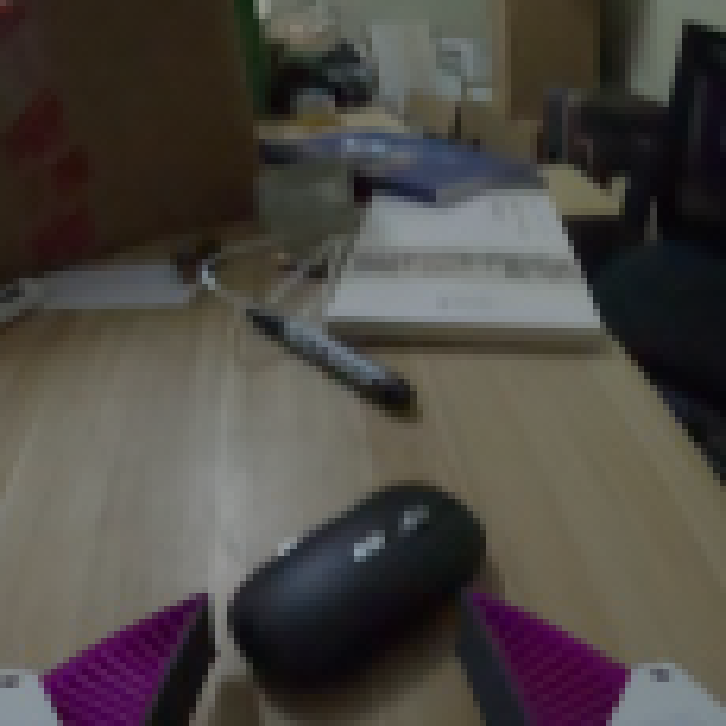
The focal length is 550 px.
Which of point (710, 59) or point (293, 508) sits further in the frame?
point (710, 59)

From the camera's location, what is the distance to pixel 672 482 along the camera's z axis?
0.769 ft

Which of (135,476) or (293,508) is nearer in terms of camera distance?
(293,508)

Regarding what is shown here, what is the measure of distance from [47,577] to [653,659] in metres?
0.27

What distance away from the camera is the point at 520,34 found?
5.494 ft

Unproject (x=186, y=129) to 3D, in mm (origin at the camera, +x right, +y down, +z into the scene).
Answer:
(-166, -227, 479)

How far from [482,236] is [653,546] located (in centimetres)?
28.3

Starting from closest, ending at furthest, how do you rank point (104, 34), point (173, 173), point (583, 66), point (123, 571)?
point (123, 571)
point (104, 34)
point (173, 173)
point (583, 66)

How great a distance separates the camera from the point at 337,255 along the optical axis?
0.43 metres

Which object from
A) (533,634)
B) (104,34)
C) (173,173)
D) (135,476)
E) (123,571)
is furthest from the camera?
(173,173)

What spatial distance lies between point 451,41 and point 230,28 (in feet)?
9.90

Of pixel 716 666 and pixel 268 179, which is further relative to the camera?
pixel 268 179

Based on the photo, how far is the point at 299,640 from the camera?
16.6cm

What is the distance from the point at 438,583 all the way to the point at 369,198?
1.412ft

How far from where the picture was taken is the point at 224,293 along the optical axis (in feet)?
1.37

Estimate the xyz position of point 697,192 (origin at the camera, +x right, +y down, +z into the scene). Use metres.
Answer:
(0.742, -0.381, 1.009)

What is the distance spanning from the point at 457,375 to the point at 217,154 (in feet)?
1.13

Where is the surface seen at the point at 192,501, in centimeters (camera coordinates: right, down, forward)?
(-8.1, 6.6, 25.1)

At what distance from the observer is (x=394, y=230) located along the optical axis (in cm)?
44.8

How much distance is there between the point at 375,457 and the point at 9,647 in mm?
199

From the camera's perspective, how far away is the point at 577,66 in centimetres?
172.1

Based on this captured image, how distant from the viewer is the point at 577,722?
0.08 metres

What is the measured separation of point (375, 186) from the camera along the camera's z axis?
1.737 ft
